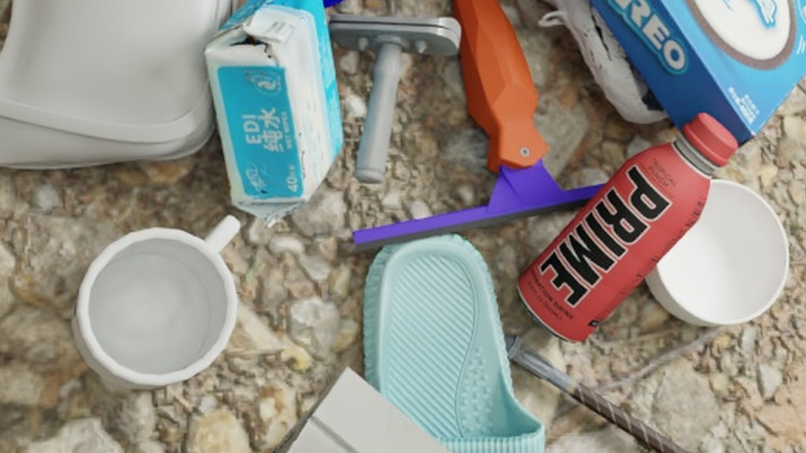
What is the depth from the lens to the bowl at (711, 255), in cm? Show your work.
Edge pixels: (765, 199), (683, 321)
Real size parallel to the image plane ~ 10.6 cm
Size in the image = sqrt((765 - 683)**2 + (321 - 199)**2) = 147 px
Focal length ~ 1420 px
Depth = focal length * real size / size in the image = 1420 * 10.6 / 147 = 102.4 cm
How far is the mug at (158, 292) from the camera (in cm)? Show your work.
Edge pixels: (154, 227), (154, 388)
Real size parallel to the image plane ~ 10.0 cm
Size in the image = 388 - 227 = 161 px
Depth = focal length * real size / size in the image = 1420 * 10.0 / 161 = 88.2 cm
